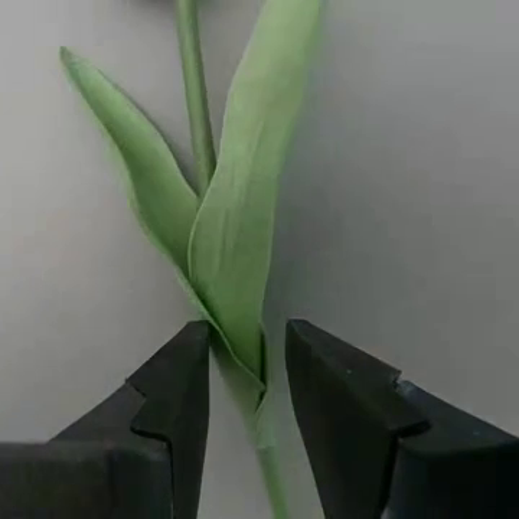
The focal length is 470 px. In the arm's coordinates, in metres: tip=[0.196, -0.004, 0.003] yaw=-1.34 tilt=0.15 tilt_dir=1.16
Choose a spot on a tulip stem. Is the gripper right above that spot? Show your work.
Tulip stem: pixel (242, 388)
Spot straight below the gripper: (243, 335)
Error right in the image ≈ 0.001 m
Error up in the image ≈ -0.019 m
Image right, in the arm's axes = (cos(yaw), sin(yaw)) = (cos(-1.34), sin(-1.34)) = (0.229, -0.973)
Image up, in the arm's axes = (-sin(yaw), cos(yaw)) = (0.973, 0.229)
Move = error right × image right + error up × image up = 0.001 × (0.229, -0.973) + (-0.019) × (0.973, 0.229) = (-0.018, -0.005) m
Target = tip + move = (0.196, -0.004) + (-0.018, -0.005) = (0.178, -0.009) m
Distance to move = √((-0.018)² + (-0.005)²) = 0.019 m
Lined up (within 0.02 m)? 0.019 < 0.02, so yes
